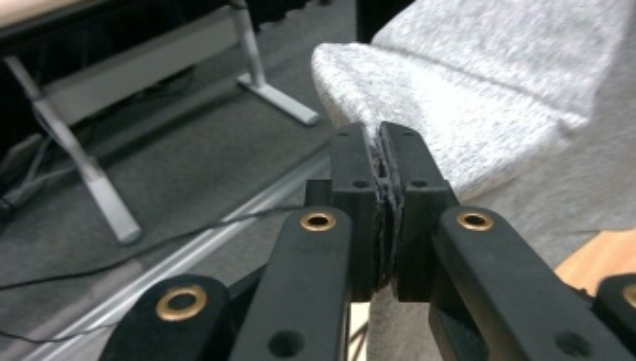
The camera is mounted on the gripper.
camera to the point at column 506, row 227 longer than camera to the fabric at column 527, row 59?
No.
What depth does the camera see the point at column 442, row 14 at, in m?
Around 0.178 meters.
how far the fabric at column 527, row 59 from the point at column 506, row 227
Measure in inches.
Around 4.8 inches.
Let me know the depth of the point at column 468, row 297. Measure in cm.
Around 6.5 centimeters.
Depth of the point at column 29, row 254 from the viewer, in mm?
Around 1358 millimeters.
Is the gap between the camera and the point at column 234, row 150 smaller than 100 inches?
Yes.
